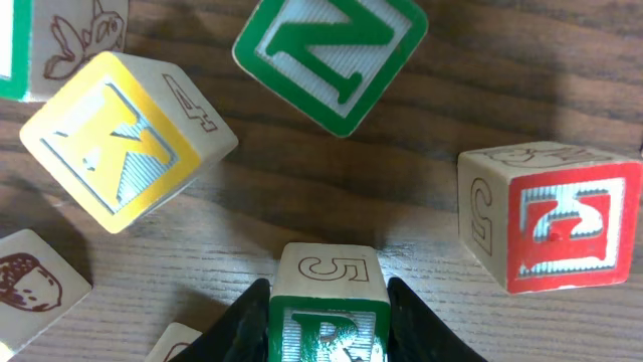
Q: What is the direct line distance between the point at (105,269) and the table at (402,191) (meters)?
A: I'd say 0.105 meters.
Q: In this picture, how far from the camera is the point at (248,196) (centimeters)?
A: The depth is 10.5 centimeters.
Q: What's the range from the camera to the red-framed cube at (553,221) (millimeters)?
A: I'd say 73 millimeters.
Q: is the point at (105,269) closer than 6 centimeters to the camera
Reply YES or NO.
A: NO
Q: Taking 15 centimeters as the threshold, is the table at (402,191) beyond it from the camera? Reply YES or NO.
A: NO
